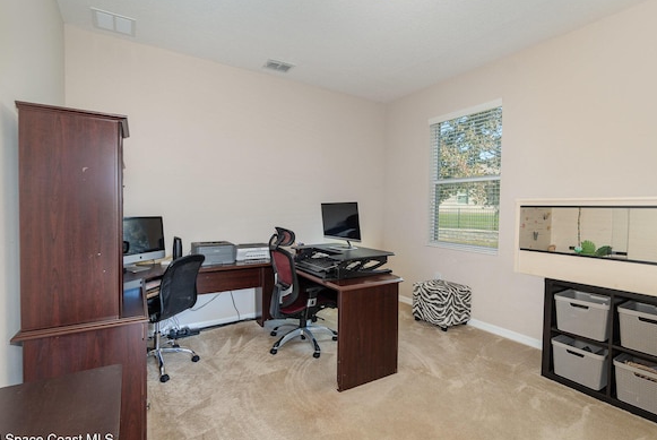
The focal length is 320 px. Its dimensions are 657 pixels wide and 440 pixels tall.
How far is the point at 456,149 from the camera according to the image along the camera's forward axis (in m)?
3.89

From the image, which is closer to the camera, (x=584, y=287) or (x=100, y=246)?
(x=100, y=246)

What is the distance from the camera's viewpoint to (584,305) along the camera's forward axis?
7.79ft

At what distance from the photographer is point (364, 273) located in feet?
8.47

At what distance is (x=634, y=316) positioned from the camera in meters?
2.15

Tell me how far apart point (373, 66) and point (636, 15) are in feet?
6.98

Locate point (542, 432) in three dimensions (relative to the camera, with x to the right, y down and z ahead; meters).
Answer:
(1.29, 1.28, 1.95)

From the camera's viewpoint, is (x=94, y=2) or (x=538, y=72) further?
(x=538, y=72)

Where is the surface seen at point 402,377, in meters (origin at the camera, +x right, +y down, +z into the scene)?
(0.58, 1.25, 2.54)

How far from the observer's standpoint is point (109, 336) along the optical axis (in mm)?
1500

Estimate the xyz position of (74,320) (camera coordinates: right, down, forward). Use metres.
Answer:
(-1.19, 0.47, 1.45)

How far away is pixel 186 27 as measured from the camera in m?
2.77

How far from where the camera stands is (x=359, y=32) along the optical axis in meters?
2.82

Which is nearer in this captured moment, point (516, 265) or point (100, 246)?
point (100, 246)

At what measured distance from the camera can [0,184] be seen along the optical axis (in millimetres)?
1328

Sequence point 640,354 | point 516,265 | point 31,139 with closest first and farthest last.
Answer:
point 31,139, point 640,354, point 516,265

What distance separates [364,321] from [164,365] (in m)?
1.72

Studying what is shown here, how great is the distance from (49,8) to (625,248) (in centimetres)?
433

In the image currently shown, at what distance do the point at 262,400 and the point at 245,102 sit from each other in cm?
305

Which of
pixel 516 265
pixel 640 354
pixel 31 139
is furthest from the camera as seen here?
pixel 516 265

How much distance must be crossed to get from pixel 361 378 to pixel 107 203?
2.05m

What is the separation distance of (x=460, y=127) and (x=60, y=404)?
13.5 ft

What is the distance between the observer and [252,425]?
1957 mm
